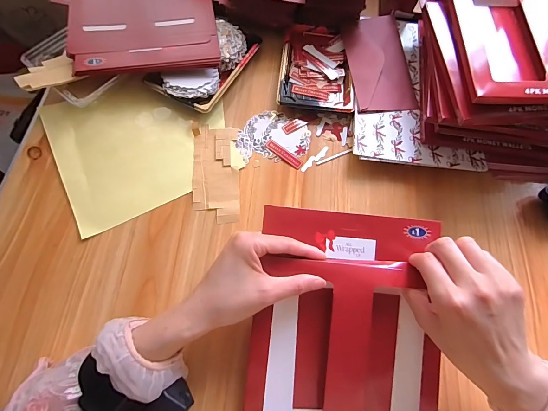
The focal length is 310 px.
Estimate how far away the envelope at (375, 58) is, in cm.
47.1
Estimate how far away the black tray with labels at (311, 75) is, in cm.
48.2
